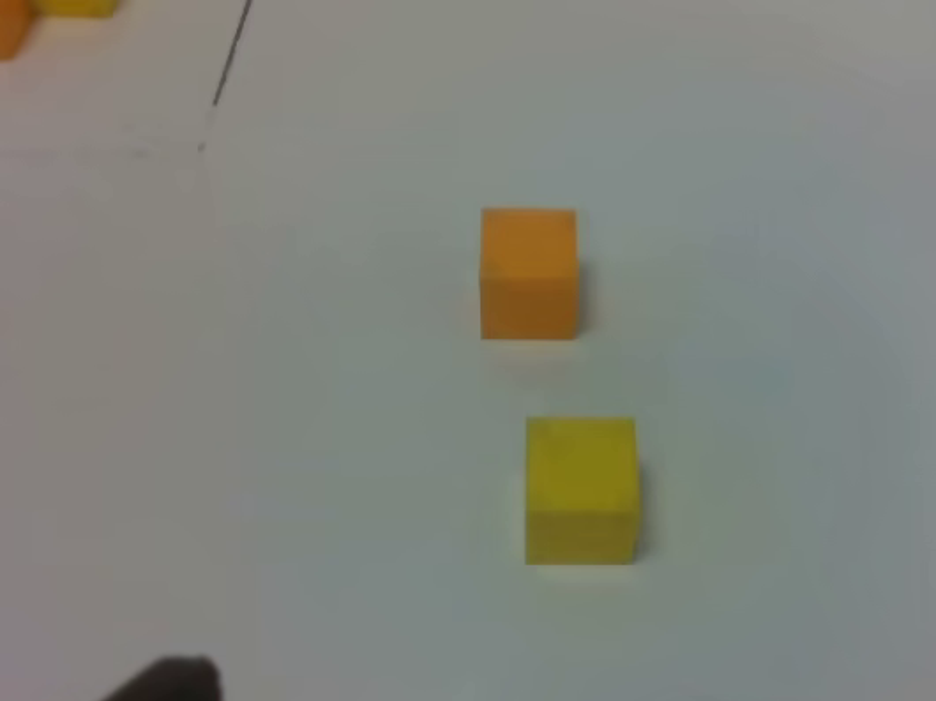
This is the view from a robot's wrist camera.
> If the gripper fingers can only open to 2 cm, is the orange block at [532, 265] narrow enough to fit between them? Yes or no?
No
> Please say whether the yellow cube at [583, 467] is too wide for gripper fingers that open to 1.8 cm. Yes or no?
Yes
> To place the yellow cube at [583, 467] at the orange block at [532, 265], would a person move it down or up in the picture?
Up
